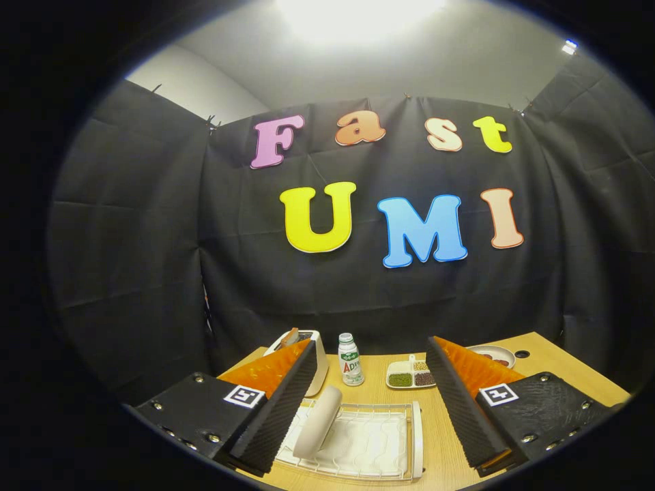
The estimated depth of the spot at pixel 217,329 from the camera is 0.945 m.
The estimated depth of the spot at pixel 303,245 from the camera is 0.889 m.
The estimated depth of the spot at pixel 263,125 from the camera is 0.978 m.
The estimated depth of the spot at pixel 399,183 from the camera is 0.839 m.
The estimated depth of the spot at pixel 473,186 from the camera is 0.781 m.
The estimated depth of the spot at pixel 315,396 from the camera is 0.473 m.
